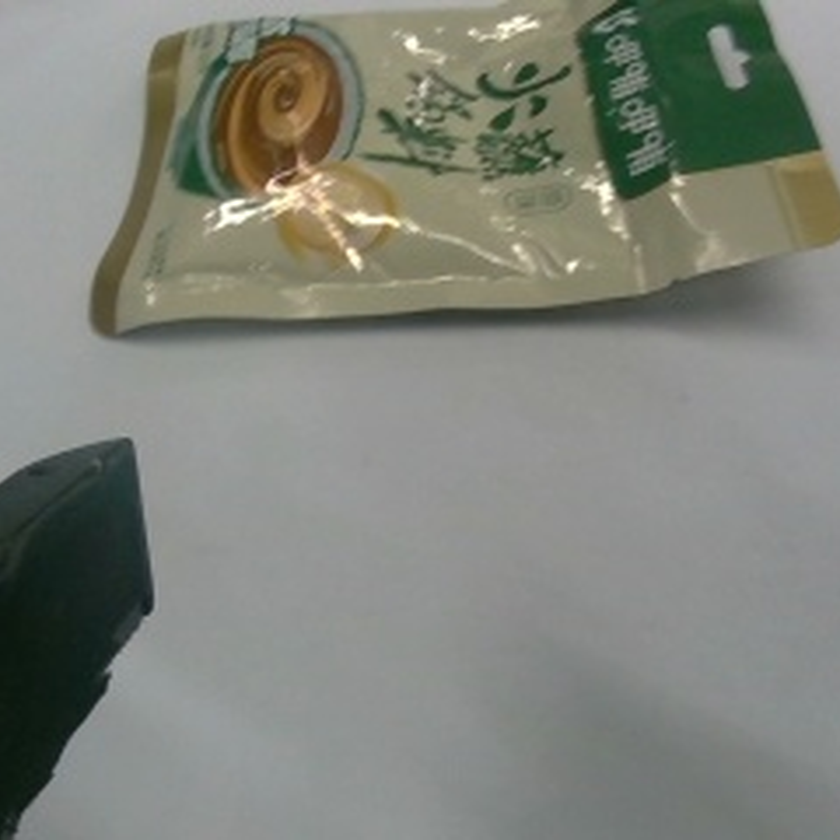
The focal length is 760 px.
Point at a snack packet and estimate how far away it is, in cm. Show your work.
Location: (523, 152)
Endpoints: (137, 176), (818, 137)
Apparent size = √((818 - 137)² + (176 - 137)²) = 682 px
True size ≈ 17.7 cm
Depth = focal length × true size / apparent size = 760 × 17.7 / 682 = 19.7 cm
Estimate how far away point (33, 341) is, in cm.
18.8
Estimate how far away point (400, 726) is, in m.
0.141
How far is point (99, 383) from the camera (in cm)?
18.2
